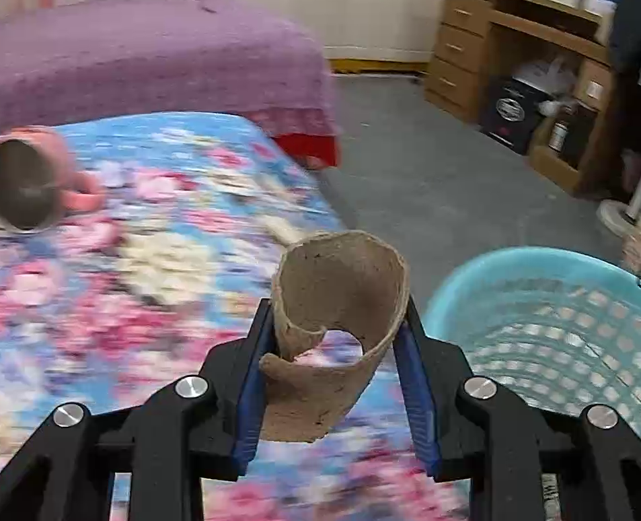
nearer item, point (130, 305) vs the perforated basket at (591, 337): point (130, 305)
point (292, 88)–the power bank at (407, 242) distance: not found
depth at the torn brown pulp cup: 5 in
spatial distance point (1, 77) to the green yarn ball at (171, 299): no green yarn ball in view
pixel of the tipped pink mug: (33, 189)
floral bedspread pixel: (134, 318)
